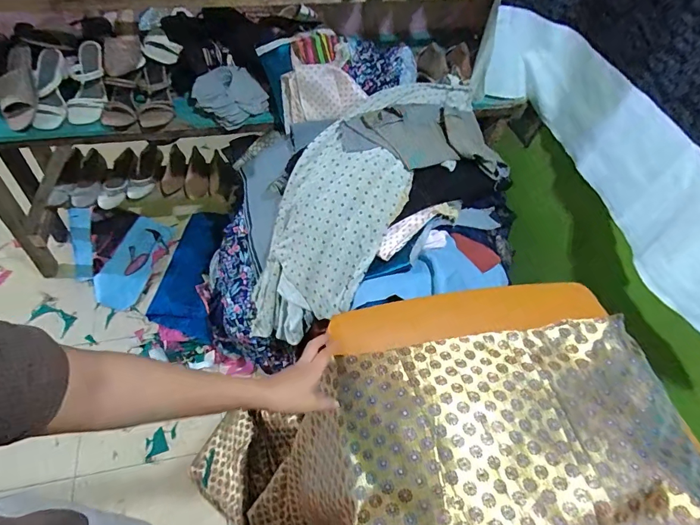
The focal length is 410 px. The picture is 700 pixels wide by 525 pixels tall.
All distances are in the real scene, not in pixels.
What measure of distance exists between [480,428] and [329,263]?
457mm

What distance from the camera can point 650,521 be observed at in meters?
0.478

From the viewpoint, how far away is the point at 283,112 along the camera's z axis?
101.2cm

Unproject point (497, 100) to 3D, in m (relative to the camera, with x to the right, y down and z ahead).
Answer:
(0.408, -0.452, 1.184)

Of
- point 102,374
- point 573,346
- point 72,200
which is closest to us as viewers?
point 102,374

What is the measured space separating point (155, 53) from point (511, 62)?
3.081ft

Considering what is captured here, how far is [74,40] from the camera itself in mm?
1009

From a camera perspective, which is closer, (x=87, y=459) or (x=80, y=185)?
(x=87, y=459)

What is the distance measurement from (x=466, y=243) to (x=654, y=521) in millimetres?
542

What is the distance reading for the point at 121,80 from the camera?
0.970 meters

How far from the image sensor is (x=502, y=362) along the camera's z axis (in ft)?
1.877

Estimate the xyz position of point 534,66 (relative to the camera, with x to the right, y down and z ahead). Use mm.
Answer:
(483, -517, 1125)

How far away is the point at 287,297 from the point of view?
3.113ft

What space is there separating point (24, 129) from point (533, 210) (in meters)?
1.420

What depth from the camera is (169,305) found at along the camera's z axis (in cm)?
138.7

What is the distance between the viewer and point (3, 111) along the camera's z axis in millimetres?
941

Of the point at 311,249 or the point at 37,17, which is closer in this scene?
the point at 311,249

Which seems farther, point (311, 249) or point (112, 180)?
point (112, 180)

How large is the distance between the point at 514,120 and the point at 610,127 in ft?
0.961

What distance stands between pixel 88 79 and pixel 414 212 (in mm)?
856

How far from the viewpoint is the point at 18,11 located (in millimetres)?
1016

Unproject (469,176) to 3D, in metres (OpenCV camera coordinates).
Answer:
(0.272, -0.199, 0.973)

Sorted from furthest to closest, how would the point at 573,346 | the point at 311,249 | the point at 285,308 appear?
1. the point at 285,308
2. the point at 311,249
3. the point at 573,346
